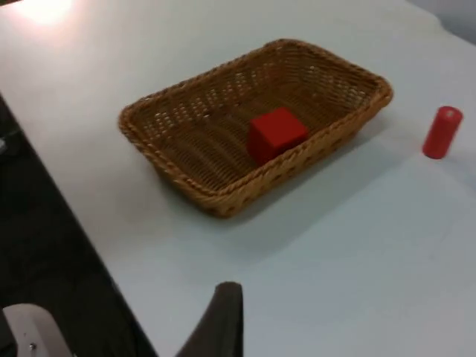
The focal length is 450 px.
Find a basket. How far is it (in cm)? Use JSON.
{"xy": [189, 126], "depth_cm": 57.7}
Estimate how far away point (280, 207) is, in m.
0.502
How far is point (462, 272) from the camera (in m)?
0.450
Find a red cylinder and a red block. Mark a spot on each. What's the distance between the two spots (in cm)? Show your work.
Red cylinder: pixel (448, 118), depth ≈ 52.1 cm
Red block: pixel (277, 132), depth ≈ 49.3 cm
Offset across the image ≈ 19.8 cm
Depth offset = 52.1 - 49.3 = 2.8 cm
Distance = √(offset across the image² + depth offset²) = √(19.8² + 2.8²) = 20.0 cm
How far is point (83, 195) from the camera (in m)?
0.511
